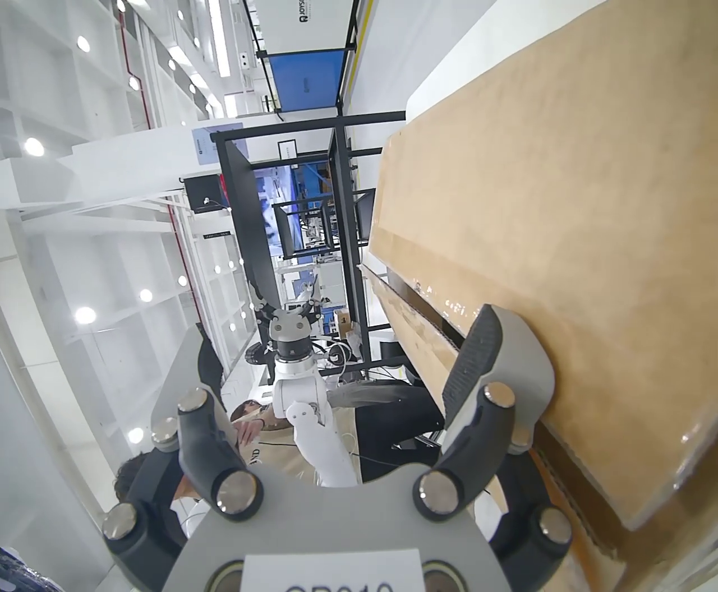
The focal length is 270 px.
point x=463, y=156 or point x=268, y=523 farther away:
point x=463, y=156
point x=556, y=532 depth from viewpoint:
2.5 inches
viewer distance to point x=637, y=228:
2.6 inches
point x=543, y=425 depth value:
3.6 inches
